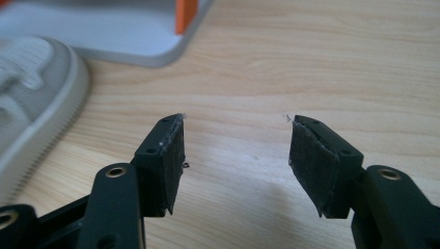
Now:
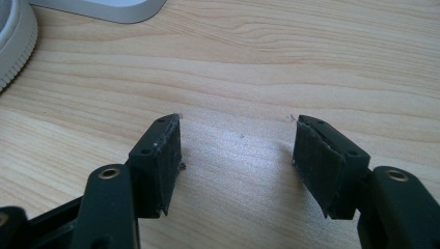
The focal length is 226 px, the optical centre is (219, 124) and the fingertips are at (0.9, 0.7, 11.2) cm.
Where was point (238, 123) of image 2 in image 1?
[252, 147]
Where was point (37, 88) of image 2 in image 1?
[92, 126]
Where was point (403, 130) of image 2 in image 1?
[398, 146]
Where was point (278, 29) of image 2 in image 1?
[283, 62]
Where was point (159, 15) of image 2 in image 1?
[182, 58]
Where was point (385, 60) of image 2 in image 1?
[381, 84]
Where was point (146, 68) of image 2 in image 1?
[174, 105]
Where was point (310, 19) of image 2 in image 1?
[312, 51]
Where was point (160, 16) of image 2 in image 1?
[183, 59]
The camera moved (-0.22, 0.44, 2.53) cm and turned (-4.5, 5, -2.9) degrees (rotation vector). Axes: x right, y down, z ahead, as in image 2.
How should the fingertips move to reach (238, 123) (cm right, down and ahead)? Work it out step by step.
In image 1: (252, 147)
Lens distortion: small
Without the rotation = (252, 147) rotated by (4.5, -5, 2.9) degrees = (231, 130)
Shift in x = 231 − 238 = -7 px, too small to triangulate
Depth ≈ 11.8 cm
Right of the camera = (x − centre x) × depth / focal length = (238 − 219) × 11.8 / 226 = 1.0 cm
Down from the camera = (y − centre y) × depth / focal length = (123 − 124) × 11.8 / 226 = -0.1 cm
From the fingertips = (right, down, depth) − fingertips = (1.0, -0.1, 11.8) − (0.9, 0.7, 11.2) = (0.1, -0.8, 0.6) cm
If I closed now, would that point be between the fingertips? maybe
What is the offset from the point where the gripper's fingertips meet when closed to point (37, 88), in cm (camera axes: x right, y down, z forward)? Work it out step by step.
In image 1: (92, 126)
Lens distortion: small
Without the rotation = (92, 126) rotated by (4.5, -5, 2.9) degrees = (65, 100)
Shift in x = 65 − 37 = 28 px
Pixels from centre = 65 − 219 = -154 px
Depth = (focal length × move right − pixels from centre × move ahead) / shift = (226 × (-0.22) − (-154) × 2.53) / 28 = (-49.72 − (-389.62)) / 28 = 339.9 / 28 = 12.1 cm
Right of the camera = (x − centre x) × depth / focal length = (37 − 219) × 12.1 / 226 = -9.7 cm
Down from the camera = (y − centre y) × depth / focal length = (88 − 124) × 12.1 / 226 = -1.9 cm
From the fingertips = (right, down, depth) − fingertips = (-9.7, -1.9, 12.1) − (0.9, 0.7, 11.2) = (-10.6, -2.6, 0.9) cm
If I closed now, would that point be between the fingertips? no
